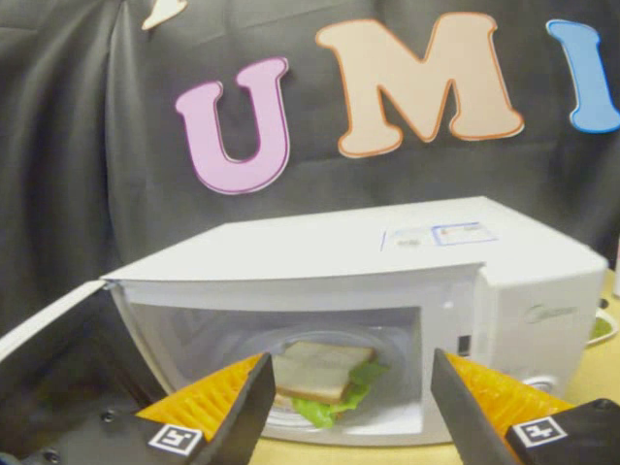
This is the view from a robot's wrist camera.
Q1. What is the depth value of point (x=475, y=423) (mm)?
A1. Roughly 74 mm.

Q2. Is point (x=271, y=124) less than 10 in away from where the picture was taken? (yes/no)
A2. No.

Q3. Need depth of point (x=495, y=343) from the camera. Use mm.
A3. Roughly 178 mm.

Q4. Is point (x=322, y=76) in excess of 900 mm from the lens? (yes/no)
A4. No.

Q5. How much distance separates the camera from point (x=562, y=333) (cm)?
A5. Roughly 15.8 cm.

